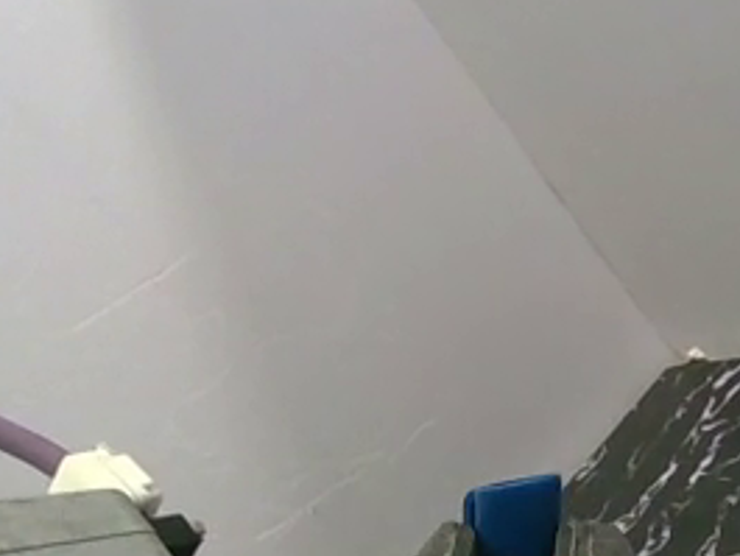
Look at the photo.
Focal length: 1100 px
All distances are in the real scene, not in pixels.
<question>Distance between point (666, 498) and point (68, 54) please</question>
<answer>50.0 centimeters</answer>
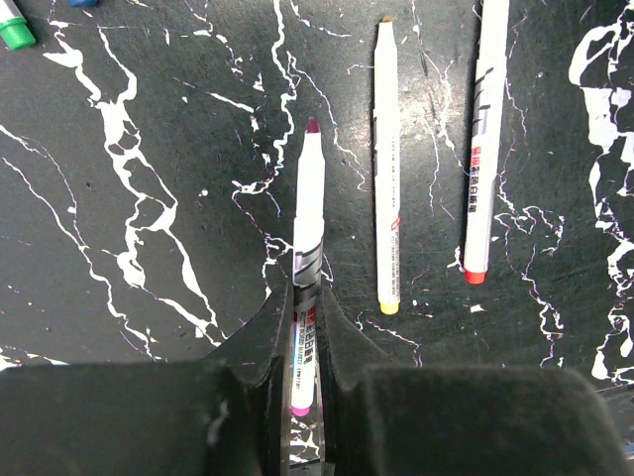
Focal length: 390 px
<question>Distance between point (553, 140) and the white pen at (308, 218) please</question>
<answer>11.3 centimeters</answer>
